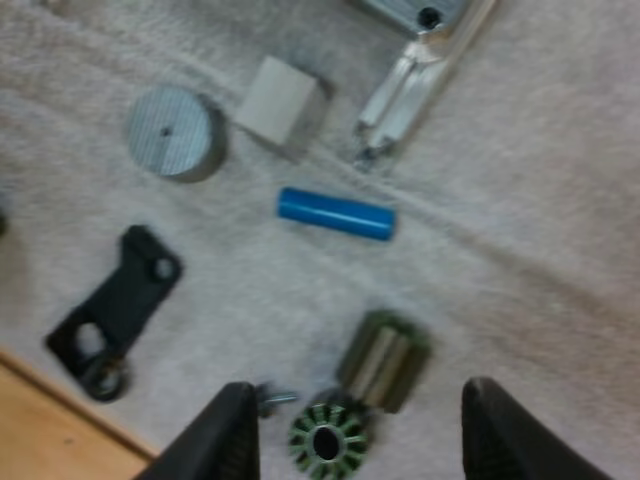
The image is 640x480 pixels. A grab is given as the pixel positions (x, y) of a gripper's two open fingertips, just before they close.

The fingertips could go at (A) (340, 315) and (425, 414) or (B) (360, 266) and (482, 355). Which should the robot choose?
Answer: A

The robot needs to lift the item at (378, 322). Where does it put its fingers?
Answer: [[337, 329], [435, 387]]

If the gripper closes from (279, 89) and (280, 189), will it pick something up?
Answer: No

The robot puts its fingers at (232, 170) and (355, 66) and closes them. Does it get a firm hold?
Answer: Yes

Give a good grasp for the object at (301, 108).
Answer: [[259, 176], [323, 51]]

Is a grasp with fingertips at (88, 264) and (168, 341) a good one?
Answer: Yes

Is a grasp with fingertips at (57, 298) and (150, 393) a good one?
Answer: Yes

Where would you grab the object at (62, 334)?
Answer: [[81, 281], [155, 341]]

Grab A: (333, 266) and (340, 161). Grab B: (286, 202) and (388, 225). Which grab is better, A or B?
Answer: A

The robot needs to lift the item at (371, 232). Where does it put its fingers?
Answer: [[329, 249], [344, 179]]

